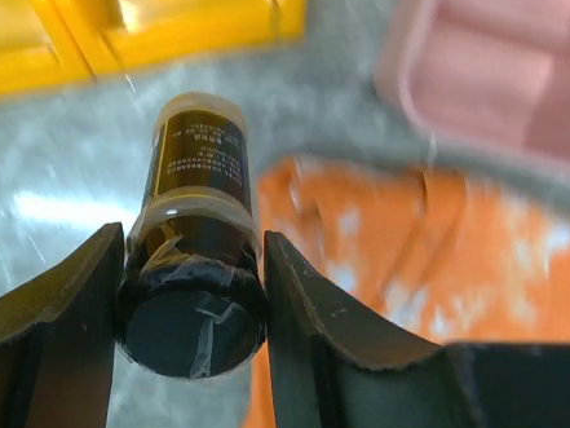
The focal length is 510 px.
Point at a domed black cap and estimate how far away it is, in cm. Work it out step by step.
Pixel: (193, 312)
Opposite edges: (192, 216), (192, 378)
Span in the image = 378 - 216 = 162 px
Actual span ≈ 4.1 cm
Depth = focal length · actual span / span in the image = 510 · 4.1 / 162 = 12.9 cm
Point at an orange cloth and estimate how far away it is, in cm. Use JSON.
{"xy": [451, 255], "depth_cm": 29.8}
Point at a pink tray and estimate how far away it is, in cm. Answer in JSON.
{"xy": [507, 60], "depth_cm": 31.0}
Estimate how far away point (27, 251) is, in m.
0.35
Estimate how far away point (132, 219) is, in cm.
34.0
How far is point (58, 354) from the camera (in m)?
0.08
